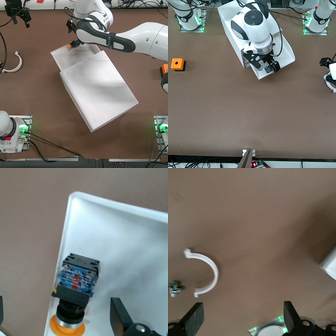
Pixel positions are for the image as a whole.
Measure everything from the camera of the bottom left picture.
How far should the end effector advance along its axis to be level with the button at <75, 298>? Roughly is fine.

That'd be 1 cm.

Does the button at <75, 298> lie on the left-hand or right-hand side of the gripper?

Right.

